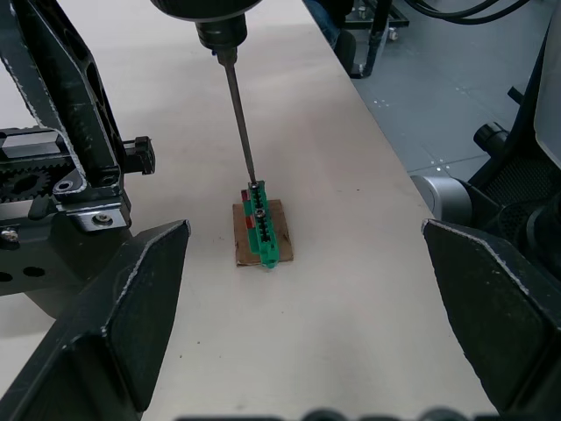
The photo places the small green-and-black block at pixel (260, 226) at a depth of 6.6 inches.
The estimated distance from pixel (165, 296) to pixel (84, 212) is 2.0 inches.
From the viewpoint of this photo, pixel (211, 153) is 8.8 inches away.
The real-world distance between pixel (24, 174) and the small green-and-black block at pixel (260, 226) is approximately 3.8 inches.
